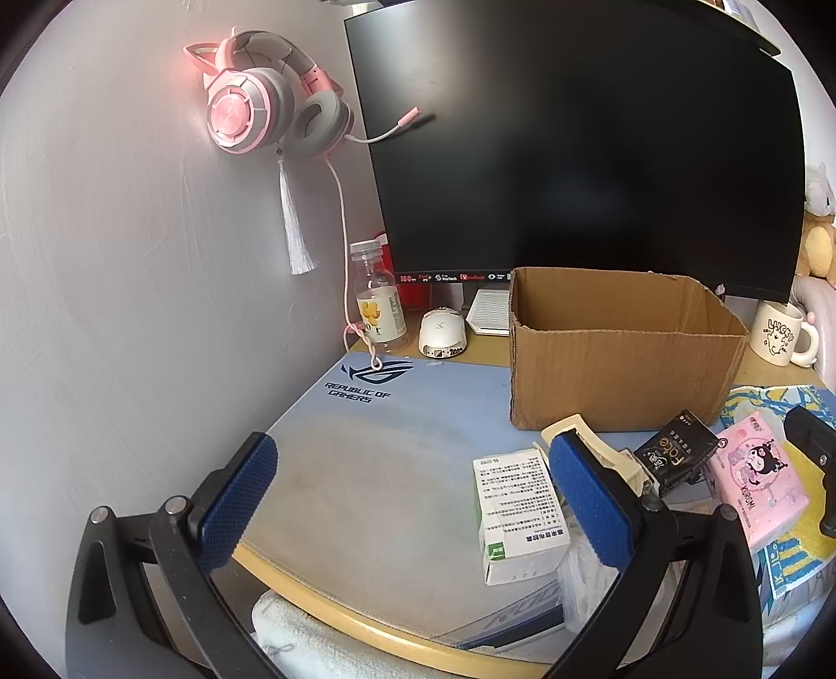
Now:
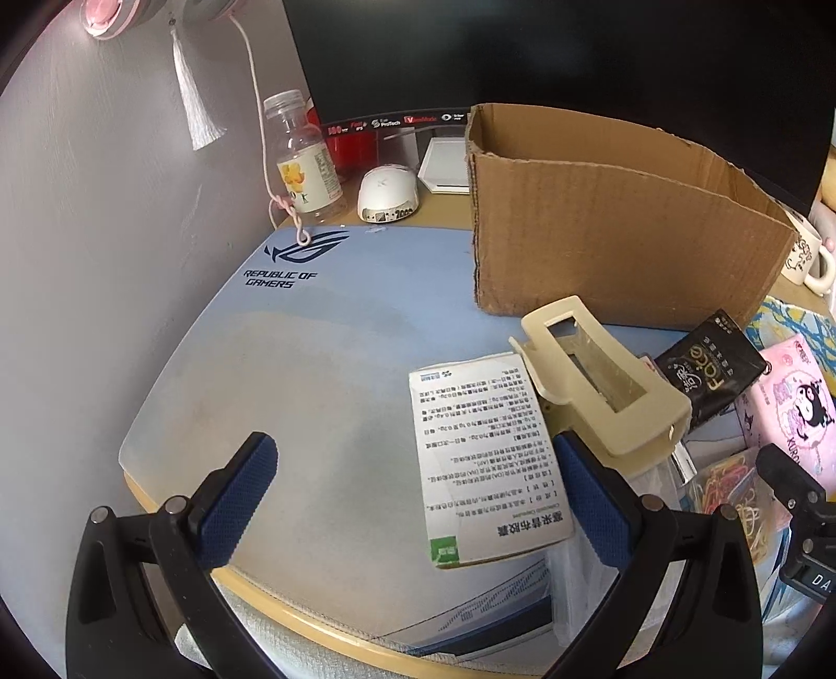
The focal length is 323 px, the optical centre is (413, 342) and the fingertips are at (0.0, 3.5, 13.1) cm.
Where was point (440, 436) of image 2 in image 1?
[493, 492]
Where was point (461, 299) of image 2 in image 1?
[500, 419]
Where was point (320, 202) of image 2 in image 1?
[389, 335]
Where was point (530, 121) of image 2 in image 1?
[553, 280]
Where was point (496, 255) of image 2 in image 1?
[526, 391]
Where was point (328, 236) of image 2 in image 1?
[396, 365]
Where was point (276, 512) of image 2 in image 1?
[366, 553]
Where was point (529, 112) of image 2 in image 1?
[553, 273]
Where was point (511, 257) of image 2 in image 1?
[535, 392]
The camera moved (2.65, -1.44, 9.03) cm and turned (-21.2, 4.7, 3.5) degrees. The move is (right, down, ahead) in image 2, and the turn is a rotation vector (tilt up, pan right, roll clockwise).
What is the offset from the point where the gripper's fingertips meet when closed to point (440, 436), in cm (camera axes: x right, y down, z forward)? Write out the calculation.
Match in image 1: (493, 492)
Lens distortion: too large to triangulate
Depth by eye ≈ 10.7 cm
Right of the camera = (x − centre x) × depth ÷ focal length = (440 − 413) × 10.7 ÷ 323 = 0.9 cm
Down from the camera = (y − centre y) × depth ÷ focal length = (436 − 342) × 10.7 ÷ 323 = 3.1 cm
From the fingertips = (right, down, depth) − fingertips = (0.9, 3.1, 10.7) − (0.0, 3.5, 13.1) = (0.9, -0.4, -2.4) cm
Between the fingers? yes
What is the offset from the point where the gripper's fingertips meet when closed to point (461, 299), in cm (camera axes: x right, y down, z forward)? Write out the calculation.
Match in image 1: (500, 419)
Lens distortion: too large to triangulate
Depth by eye ≈ 21.6 cm
Right of the camera = (x − centre x) × depth ÷ focal length = (461 − 413) × 21.6 ÷ 323 = 3.2 cm
Down from the camera = (y − centre y) × depth ÷ focal length = (299 − 342) × 21.6 ÷ 323 = -2.9 cm
From the fingertips = (right, down, depth) − fingertips = (3.2, -2.9, 21.6) − (0.0, 3.5, 13.1) = (3.2, -6.4, 8.5) cm
Between the fingers? no
